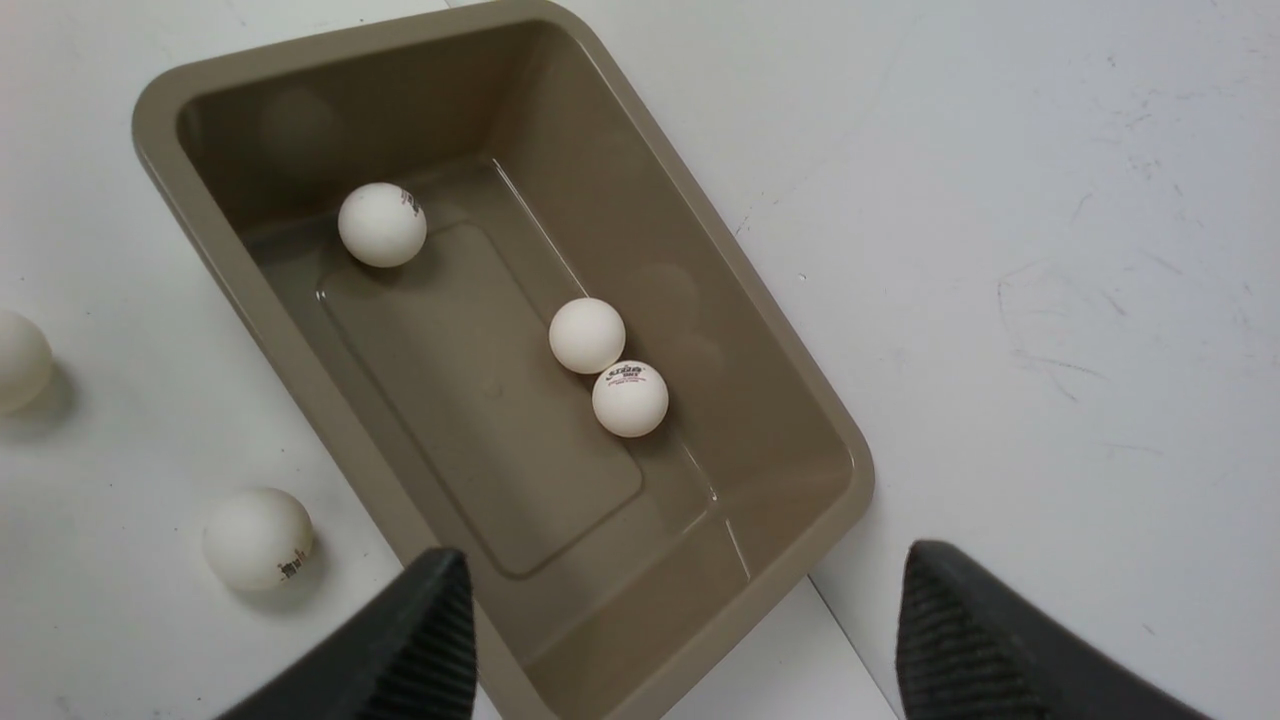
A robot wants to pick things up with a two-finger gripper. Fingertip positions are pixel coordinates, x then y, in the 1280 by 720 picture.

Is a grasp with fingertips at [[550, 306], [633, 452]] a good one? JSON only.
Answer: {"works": true}

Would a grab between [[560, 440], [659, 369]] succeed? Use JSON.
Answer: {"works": false, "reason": "blocked"}

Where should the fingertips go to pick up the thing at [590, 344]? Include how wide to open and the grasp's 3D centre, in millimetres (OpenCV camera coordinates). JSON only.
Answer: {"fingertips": [[556, 304], [638, 449]], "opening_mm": 90, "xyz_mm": [-33, 0, 486]}

